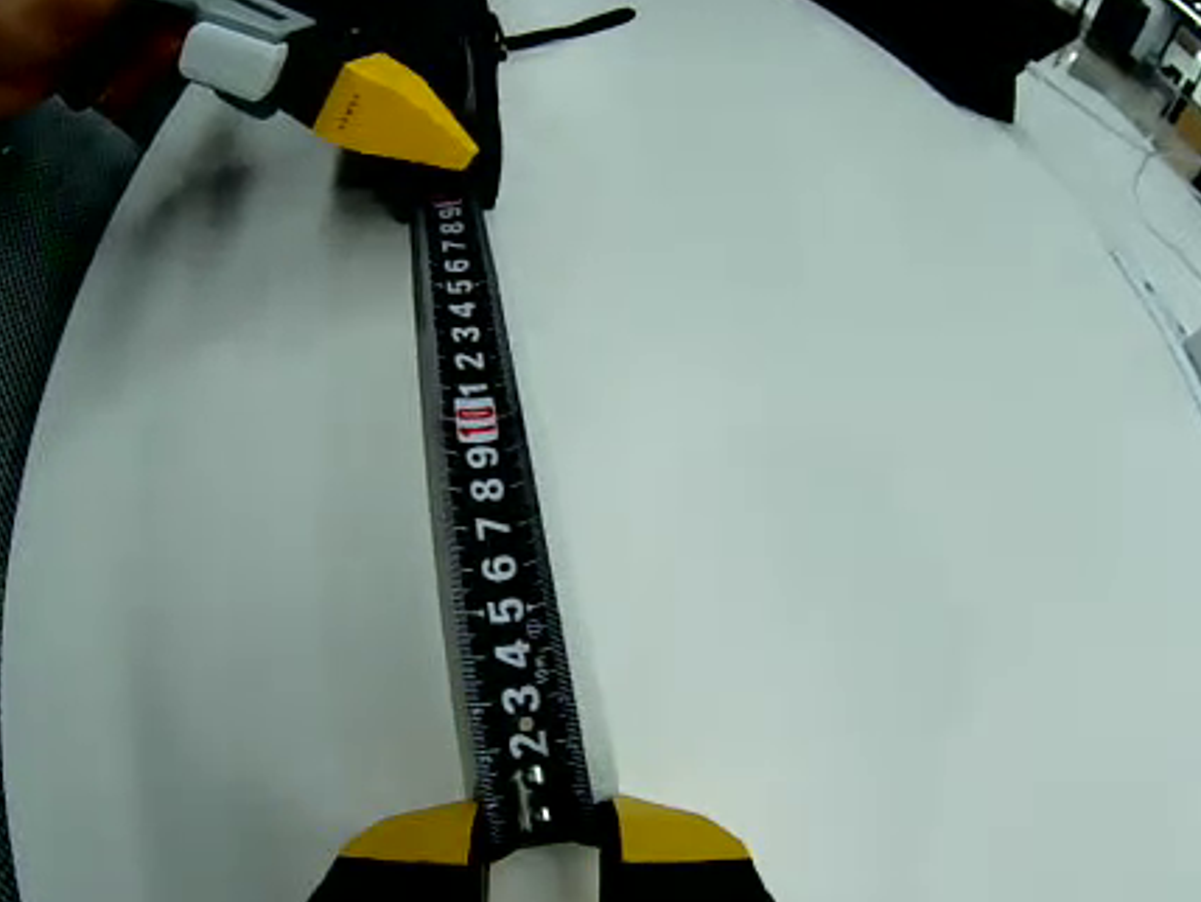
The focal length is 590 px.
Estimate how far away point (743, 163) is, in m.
0.208
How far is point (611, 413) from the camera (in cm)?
16.3
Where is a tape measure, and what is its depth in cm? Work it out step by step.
Pixel: (505, 637)
Endpoints: (436, 531), (538, 513)
Size in pixels = sqrt((538 - 436)^2 + (531 - 513)^2) = 104 px
True size ≈ 2.3 cm
Depth = focal length * true size / size in pixels = 590 * 2.3 / 104 = 13.0 cm
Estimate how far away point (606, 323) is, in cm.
17.5
